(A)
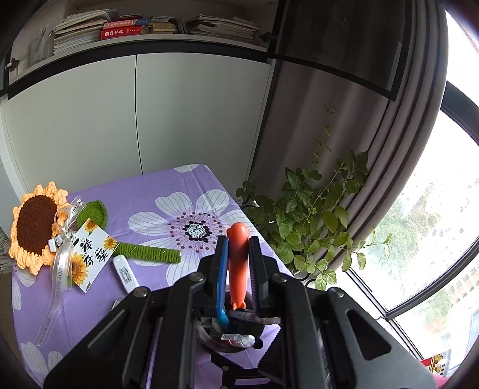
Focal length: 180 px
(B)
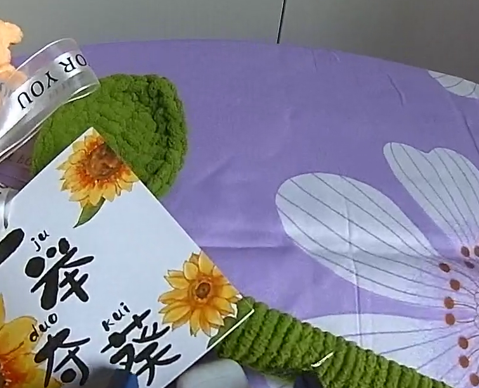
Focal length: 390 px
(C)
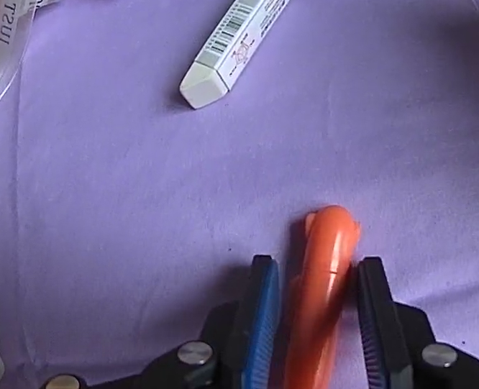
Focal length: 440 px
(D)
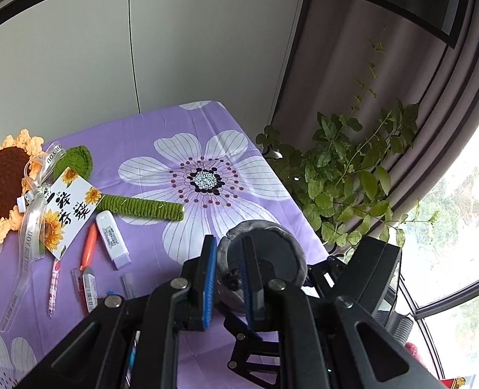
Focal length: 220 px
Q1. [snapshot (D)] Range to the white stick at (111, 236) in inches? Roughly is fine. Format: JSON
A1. {"value_in": 9}

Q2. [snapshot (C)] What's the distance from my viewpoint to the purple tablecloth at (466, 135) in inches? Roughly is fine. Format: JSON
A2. {"value_in": 5}

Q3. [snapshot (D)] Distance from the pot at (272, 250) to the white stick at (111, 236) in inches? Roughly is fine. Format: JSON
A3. {"value_in": 7}

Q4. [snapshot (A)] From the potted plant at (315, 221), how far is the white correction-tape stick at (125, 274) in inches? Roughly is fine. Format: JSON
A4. {"value_in": 22}

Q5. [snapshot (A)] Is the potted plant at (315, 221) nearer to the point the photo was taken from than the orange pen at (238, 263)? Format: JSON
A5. {"value": false}

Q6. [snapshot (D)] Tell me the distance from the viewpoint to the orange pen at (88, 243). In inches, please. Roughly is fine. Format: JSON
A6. {"value_in": 8}

